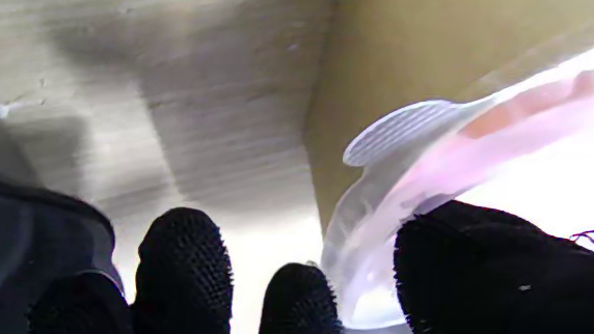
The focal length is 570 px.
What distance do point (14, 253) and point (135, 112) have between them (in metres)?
0.065

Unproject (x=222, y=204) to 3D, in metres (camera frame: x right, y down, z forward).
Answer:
(-0.024, 0.013, 0.187)

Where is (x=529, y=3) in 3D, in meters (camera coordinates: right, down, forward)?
(0.033, -0.023, 0.083)

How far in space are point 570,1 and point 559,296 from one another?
0.042 meters

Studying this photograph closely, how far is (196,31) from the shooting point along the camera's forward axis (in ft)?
0.388

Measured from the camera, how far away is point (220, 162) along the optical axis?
164 millimetres

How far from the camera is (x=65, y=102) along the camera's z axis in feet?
0.412

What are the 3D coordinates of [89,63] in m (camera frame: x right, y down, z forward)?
(-0.040, -0.020, 0.118)

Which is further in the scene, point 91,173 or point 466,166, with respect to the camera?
point 91,173

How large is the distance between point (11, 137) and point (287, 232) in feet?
0.384

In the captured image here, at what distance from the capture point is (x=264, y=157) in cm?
16.9

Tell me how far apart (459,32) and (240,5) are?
47 mm

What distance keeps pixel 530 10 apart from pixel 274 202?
0.126 meters

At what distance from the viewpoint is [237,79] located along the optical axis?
0.135 m

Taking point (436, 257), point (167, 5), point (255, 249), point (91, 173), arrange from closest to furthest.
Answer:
point (436, 257) → point (167, 5) → point (91, 173) → point (255, 249)

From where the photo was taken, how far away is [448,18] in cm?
9.0

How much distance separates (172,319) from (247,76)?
0.058m

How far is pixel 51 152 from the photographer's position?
139mm

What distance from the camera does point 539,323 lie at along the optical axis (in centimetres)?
6.8

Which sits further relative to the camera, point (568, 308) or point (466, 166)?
point (466, 166)

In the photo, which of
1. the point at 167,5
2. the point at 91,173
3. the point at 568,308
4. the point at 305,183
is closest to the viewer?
the point at 568,308

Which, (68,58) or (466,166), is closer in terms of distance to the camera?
(466,166)

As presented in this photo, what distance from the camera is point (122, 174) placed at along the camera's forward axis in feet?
0.509
